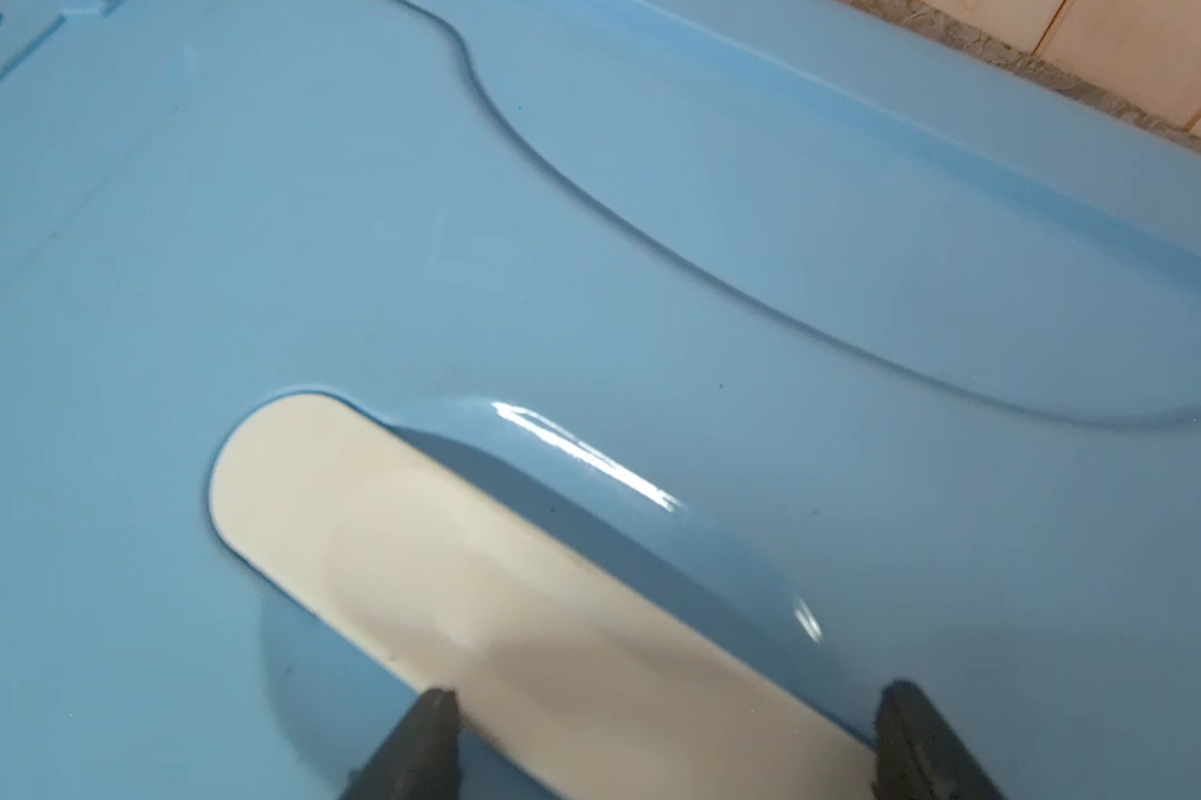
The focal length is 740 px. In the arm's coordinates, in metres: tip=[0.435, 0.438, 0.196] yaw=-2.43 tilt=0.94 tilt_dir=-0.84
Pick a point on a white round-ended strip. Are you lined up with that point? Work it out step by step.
White round-ended strip: at (610, 701)
Where the gripper would land if lowered straight down: (657, 727)
Offset right in the image ≈ -0.006 m
Offset up in the image ≈ 0.004 m
Image right, in the arm's axes = (cos(yaw), sin(yaw)) = (cos(-2.43), sin(-2.43)) = (-0.757, -0.653)
Image up, in the arm's axes = (-sin(yaw), cos(yaw)) = (0.653, -0.757)
Move = offset right × image right + offset up × image up = -0.006 × (-0.757, -0.653) + 0.004 × (0.653, -0.757) = (0.007, 0.001) m
Goal = tip + move = (0.435, 0.438) + (0.007, 0.001) = (0.442, 0.439) m
Length of the move = √(0.007² + 0.001²) = 0.007 m
Lined up (within 0.02 m)? 0.007 < 0.02, so yes
